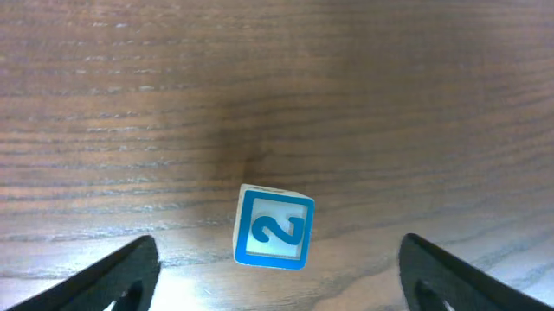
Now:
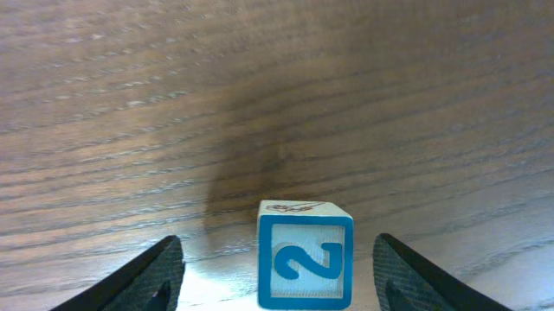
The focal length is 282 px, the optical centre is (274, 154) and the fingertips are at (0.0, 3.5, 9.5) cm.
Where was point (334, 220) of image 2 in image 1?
[300, 200]
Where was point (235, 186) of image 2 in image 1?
[222, 169]
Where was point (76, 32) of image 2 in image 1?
[102, 18]
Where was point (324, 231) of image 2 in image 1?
[292, 208]
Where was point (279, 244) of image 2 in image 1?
[257, 213]
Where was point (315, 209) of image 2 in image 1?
[285, 192]
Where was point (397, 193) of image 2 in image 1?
[349, 192]
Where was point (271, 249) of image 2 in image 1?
[251, 217]
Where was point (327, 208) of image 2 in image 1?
[294, 193]
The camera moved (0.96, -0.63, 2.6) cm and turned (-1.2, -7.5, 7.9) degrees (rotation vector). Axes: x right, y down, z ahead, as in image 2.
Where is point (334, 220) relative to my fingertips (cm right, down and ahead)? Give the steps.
In image 1: (300, 200)
Lens distortion: small
Without the rotation = (300, 200) rotated by (1.2, 7.5, -7.9) degrees = (343, 188)
Parallax in y = 188 − 220 = -32 px
Pixels from centre = 188 − 154 = 34 px
Depth = (focal length × move down − pixels from centre × move ahead) / parallax = (282 × (-0.63) − 34 × 2.6) / (-32) = (-177.66 − 88.4) / (-32) = -266.06 / (-32) = 8.3 cm
Right of the camera = (x − centre x) × depth / focal length = (334 − 274) × 8.3 / 282 = 1.8 cm
Down from the camera = (y − centre y) × depth / focal length = (220 − 154) × 8.3 / 282 = 1.9 cm
From the fingertips = (right, down, depth) − fingertips = (1.8, 1.9, 8.3) − (0.0, 3.5, 9.5) = (1.8, -1.6, -1.2) cm
Is that point where the fingertips would close? no
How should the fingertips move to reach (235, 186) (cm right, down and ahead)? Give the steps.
In image 1: (222, 169)
Lens distortion: small
Without the rotation = (222, 169) rotated by (1.2, 7.5, -7.9) degrees = (261, 167)
Parallax in x = 261 − 235 = 26 px
Pixels from centre = 261 − 274 = -13 px
Depth = (focal length × move right − pixels from centre × move ahead) / parallax = (282 × 0.96 − (-13) × 2.6) / 26 = (270.72 − (-33.8)) / 26 = 304.52 / 26 = 11.7 cm
Right of the camera = (x − centre x) × depth / focal length = (235 − 274) × 11.7 / 282 = -1.6 cm
Down from the camera = (y − centre y) × depth / focal length = (186 − 154) × 11.7 / 282 = 1.3 cm
From the fingertips = (right, down, depth) − fingertips = (-1.6, 1.3, 11.7) − (0.0, 3.5, 9.5) = (-1.6, -2.2, 2.2) cm
Is that point where the fingertips would close? no
